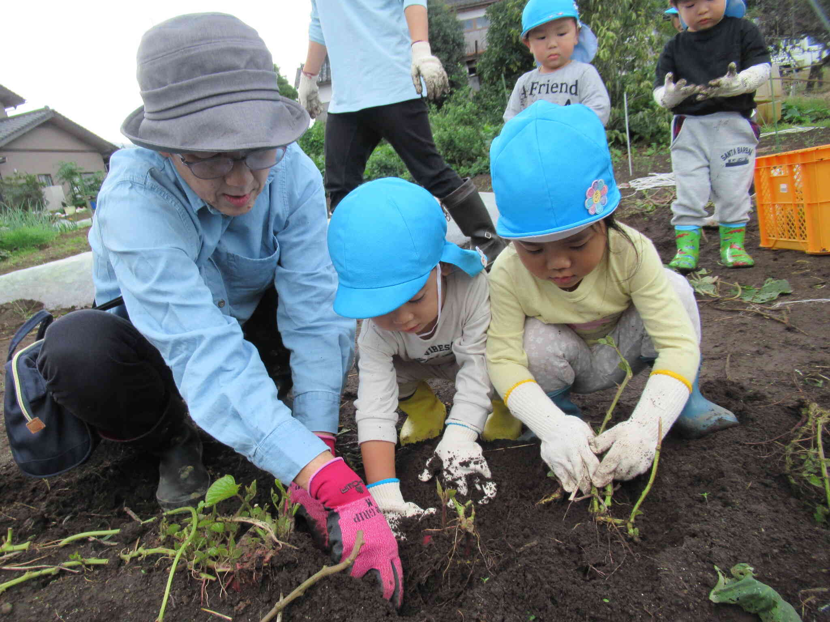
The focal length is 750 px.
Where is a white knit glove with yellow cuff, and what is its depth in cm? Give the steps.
Pixel: (640, 429)
Endpoints: (597, 486), (678, 380)
Apparent size = sqrt((678 - 597)**2 + (486 - 380)**2) = 133 px
True size ~ 19.4 cm
Distance = focal length * true size / apparent size = 750 * 19.4 / 133 = 109.4 cm
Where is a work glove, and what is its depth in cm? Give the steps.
Pixel: (355, 519)
Endpoints: (324, 466), (400, 606)
Apparent size = sqrt((400 - 324)**2 + (606 - 466)**2) = 159 px
True size ~ 22.1 cm
Distance = focal length * true size / apparent size = 750 * 22.1 / 159 = 104.2 cm
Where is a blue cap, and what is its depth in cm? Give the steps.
Pixel: (389, 247)
Endpoints: (334, 299), (436, 201)
Apparent size = sqrt((436 - 334)**2 + (299 - 201)**2) = 141 px
True size ~ 21.5 cm
Distance = focal length * true size / apparent size = 750 * 21.5 / 141 = 114.4 cm
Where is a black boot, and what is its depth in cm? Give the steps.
Pixel: (177, 458)
Endpoints: (171, 398), (183, 506)
Apparent size = sqrt((183 - 171)**2 + (506 - 398)**2) = 109 px
True size ~ 19.2 cm
Distance = focal length * true size / apparent size = 750 * 19.2 / 109 = 132.1 cm
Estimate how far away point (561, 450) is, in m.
1.100
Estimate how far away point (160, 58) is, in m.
1.034
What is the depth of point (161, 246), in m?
1.130
